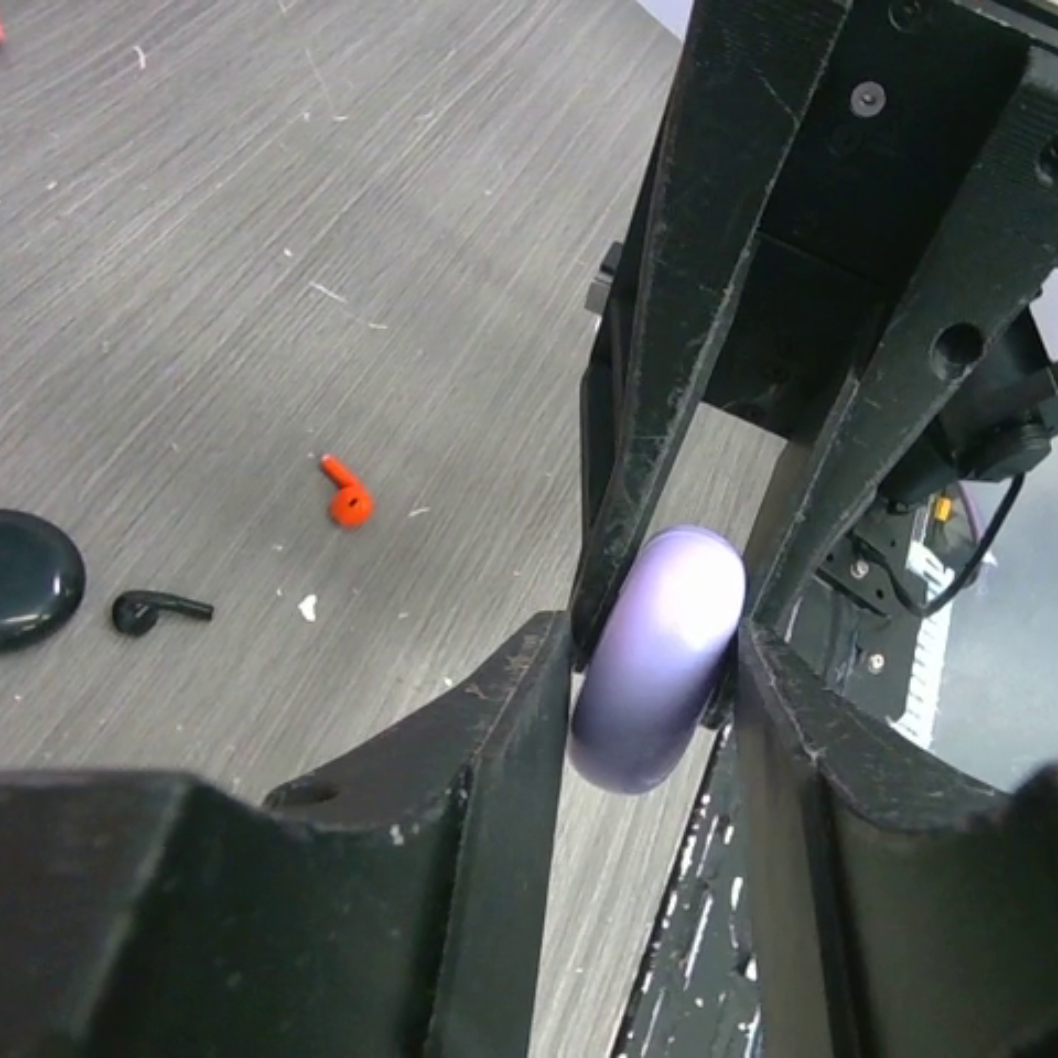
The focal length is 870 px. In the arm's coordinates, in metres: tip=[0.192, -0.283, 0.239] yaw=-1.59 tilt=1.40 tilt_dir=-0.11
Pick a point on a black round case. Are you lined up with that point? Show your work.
Black round case: pixel (9, 578)
Where the gripper would land if lowered vertically: (646, 630)
Offset right in the picture ≈ -0.125 m
Offset up in the picture ≈ 0.059 m
Picture right, in the arm's axes = (cos(yaw), sin(yaw)) = (cos(-1.59), sin(-1.59)) = (-0.019, -1.000)
Picture up, in the arm's axes = (-sin(yaw), cos(yaw)) = (1.000, -0.019)
Move = offset right · picture right + offset up · picture up = -0.125 · (-0.019, -1.000) + 0.059 · (1.000, -0.019) = (0.061, 0.124) m
New position = tip + move = (0.192, -0.283) + (0.061, 0.124) = (0.253, -0.159) m
Distance to move = √(0.061² + 0.124²) = 0.138 m
Lined up (within 0.02 m)? 0.138 ≥ 0.02, so no
